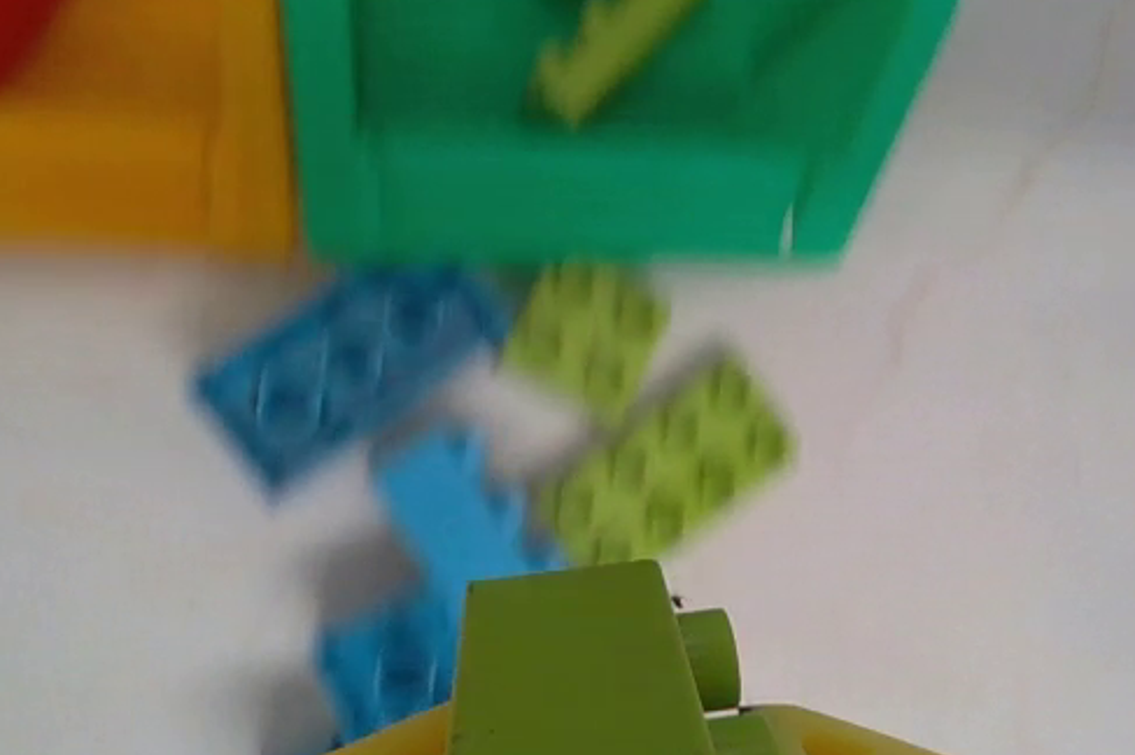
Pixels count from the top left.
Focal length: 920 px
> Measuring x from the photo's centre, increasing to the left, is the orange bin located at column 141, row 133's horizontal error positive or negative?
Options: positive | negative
positive
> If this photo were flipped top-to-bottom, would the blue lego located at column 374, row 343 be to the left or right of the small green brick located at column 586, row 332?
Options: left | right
left
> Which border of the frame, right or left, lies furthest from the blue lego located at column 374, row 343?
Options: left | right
right
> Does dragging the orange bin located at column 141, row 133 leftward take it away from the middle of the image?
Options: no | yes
yes
